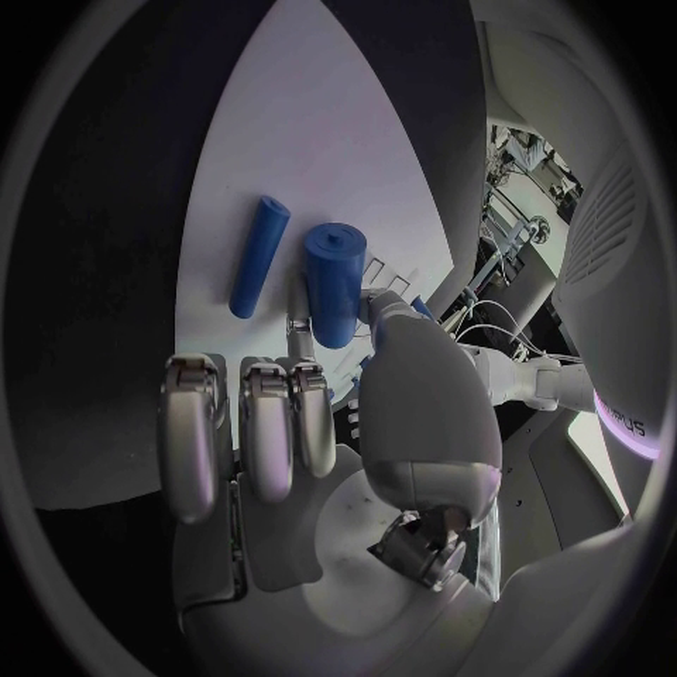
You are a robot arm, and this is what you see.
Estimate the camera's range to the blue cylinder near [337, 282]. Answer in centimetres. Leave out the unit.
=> 9.9
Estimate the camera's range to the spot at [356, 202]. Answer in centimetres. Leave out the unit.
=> 10.6
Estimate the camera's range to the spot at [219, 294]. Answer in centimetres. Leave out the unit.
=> 9.2
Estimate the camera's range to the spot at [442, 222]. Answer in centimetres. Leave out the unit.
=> 18.2
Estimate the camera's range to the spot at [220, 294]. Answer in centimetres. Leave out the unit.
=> 9.3
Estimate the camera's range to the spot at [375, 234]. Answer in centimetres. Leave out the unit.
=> 13.6
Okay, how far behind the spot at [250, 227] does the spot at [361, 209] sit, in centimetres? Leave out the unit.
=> 3.1
